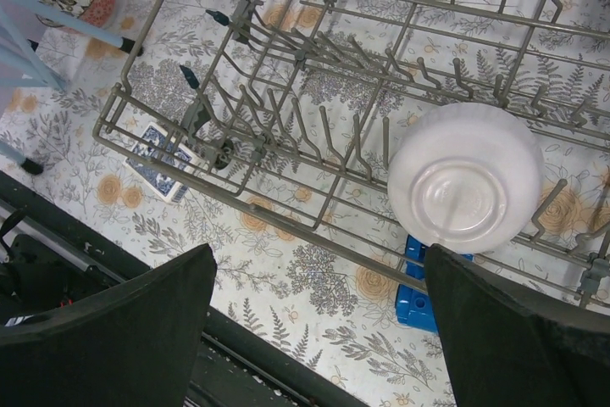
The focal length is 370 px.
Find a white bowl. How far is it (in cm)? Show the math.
Pixel: (468, 160)
Edge pixels: (389, 171), (541, 184)
Span in pixels = √((541 - 389)² + (184 - 171)²) = 153 px
Physical span ≈ 9.6 cm
Distance = focal length × physical span / span in pixels = 370 × 9.6 / 153 = 23.2 cm
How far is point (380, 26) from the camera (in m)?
0.40
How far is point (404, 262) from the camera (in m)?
0.35
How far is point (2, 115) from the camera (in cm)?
55.9
